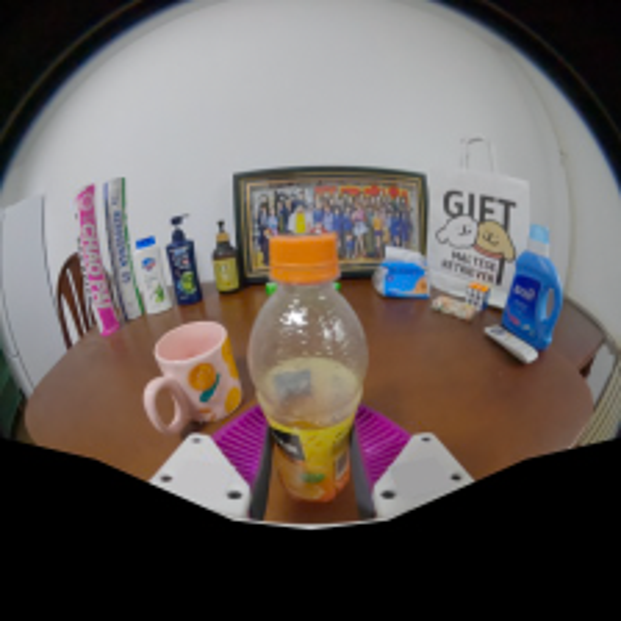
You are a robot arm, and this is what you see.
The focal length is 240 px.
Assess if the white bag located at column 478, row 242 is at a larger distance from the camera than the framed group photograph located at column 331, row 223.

No.

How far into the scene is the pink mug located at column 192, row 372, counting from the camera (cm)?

22.2cm.

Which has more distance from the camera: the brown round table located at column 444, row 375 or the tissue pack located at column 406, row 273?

The tissue pack.

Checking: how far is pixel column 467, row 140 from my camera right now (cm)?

42.6cm.

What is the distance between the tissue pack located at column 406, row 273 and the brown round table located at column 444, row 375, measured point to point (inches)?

13.3in.

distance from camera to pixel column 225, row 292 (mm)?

670mm.

